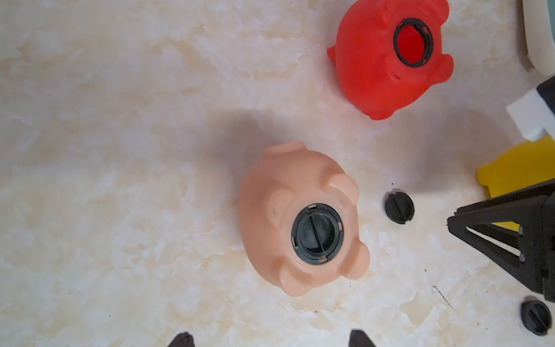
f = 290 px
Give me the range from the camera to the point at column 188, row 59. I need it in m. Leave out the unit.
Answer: 0.327
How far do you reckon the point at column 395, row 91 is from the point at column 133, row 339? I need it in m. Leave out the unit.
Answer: 0.330
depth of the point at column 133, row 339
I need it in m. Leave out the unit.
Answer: 0.253
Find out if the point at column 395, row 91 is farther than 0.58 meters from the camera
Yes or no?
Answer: No.
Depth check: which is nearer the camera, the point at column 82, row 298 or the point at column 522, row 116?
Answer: point at column 522, row 116
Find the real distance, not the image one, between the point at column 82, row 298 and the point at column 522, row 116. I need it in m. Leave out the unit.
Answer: 0.382
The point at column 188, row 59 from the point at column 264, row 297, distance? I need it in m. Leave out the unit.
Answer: 0.257
